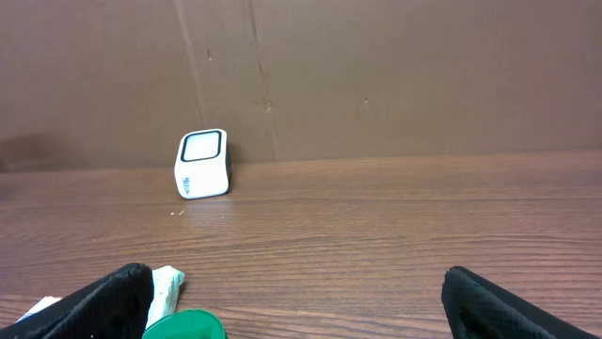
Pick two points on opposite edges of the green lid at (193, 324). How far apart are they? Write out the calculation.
True size ≈ 4.9 cm
Edge pixels: (152, 324), (221, 324)
Apparent size = 221 − 152 = 69 px
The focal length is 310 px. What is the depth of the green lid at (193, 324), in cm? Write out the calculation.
Depth = focal length × true size / apparent size = 310 × 4.9 / 69 = 22.0 cm
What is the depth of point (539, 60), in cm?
49.8
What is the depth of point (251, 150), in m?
0.66
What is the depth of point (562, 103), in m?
0.52
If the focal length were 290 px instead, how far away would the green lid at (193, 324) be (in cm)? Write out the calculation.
Depth = focal length × true size / apparent size = 290 × 4.9 / 69 = 20.6 cm
